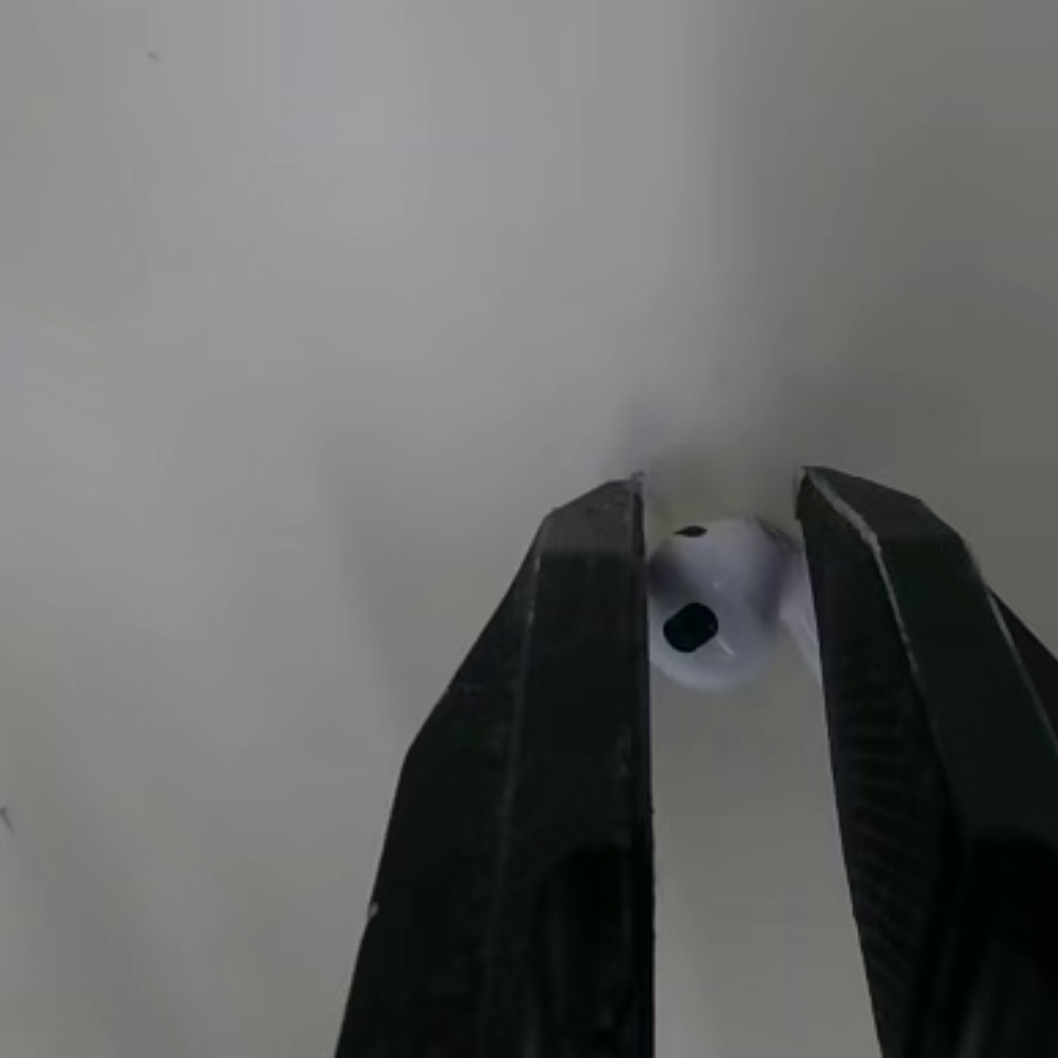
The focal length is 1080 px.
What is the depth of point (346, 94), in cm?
9.4
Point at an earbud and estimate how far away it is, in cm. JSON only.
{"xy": [724, 579], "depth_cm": 10.1}
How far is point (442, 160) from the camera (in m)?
0.096
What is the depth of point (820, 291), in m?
0.099
